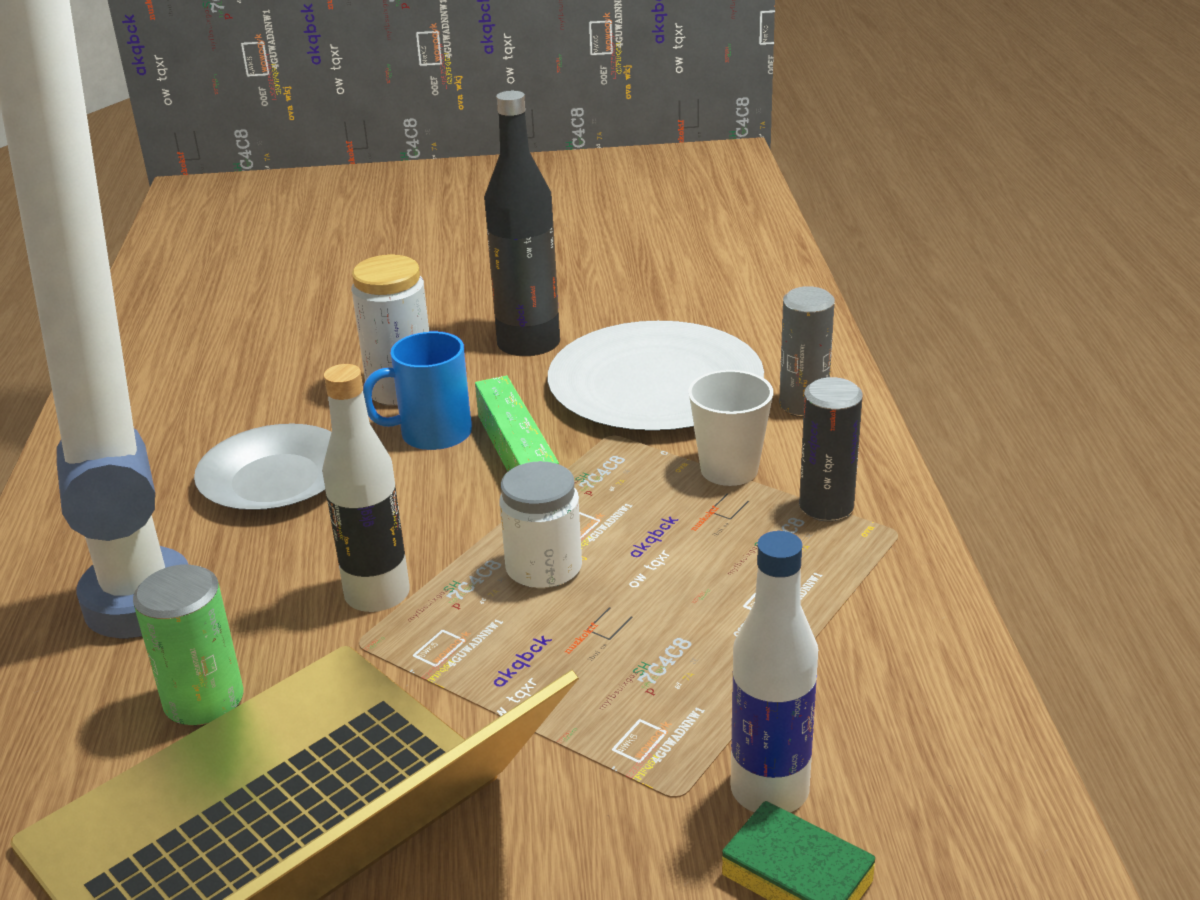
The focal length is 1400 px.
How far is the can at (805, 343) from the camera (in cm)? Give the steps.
True size ≈ 14.0 cm
Edge pixels: (802, 416), (809, 286)
Size in the image = √((809 − 802)² + (416 − 286)²) = 130 px
Depth = focal length × true size / size in the image = 1400 × 14.0 / 130 = 150.8 cm
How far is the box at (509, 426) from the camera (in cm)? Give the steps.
True size ≈ 4.9 cm
Edge pixels: (490, 438), (530, 415)
Size in the image = √((530 − 490)² + (438 − 415)²) = 46 px
Depth = focal length × true size / size in the image = 1400 × 4.9 / 46 = 149.1 cm
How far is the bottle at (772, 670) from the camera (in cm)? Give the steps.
True size ≈ 5.8 cm
Edge pixels: (733, 670), (816, 672)
Size in the image = √((816 − 733)² + (672 − 670)²) = 83 px
Depth = focal length × true size / size in the image = 1400 × 5.8 / 83 = 97.8 cm
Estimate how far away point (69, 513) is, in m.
1.166
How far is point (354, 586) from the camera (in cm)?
125.2
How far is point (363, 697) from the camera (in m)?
1.154
